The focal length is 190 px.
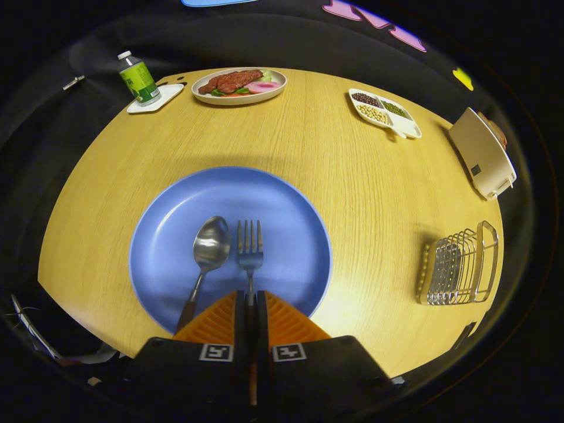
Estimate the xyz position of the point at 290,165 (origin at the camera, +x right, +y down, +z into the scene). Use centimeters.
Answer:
(1.3, -7.2, 25.6)

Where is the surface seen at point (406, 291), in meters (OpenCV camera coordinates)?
(0.163, 0.110, 0.185)

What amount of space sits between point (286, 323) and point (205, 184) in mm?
185

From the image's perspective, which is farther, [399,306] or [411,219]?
[411,219]

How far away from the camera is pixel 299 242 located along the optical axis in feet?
0.655

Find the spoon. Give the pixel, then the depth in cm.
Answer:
(208,252), 18.1 cm

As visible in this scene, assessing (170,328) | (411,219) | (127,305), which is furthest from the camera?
(411,219)

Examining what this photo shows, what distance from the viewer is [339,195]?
9.37 inches

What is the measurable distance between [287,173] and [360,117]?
230mm

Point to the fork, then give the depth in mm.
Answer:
(250, 249), 188 mm

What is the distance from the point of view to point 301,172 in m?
0.252

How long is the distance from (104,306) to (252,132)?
38.7cm

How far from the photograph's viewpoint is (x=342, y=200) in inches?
9.27

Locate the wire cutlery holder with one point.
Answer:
[457, 267]

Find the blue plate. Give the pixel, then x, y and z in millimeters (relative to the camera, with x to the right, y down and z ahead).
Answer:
[166,258], at (-128, 61, 182)

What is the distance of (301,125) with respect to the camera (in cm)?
29.5

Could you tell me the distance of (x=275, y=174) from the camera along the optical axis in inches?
9.79

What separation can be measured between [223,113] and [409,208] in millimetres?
361

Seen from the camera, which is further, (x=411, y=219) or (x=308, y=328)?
(x=411, y=219)

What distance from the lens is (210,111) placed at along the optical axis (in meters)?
0.310

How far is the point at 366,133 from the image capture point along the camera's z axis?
0.968 feet
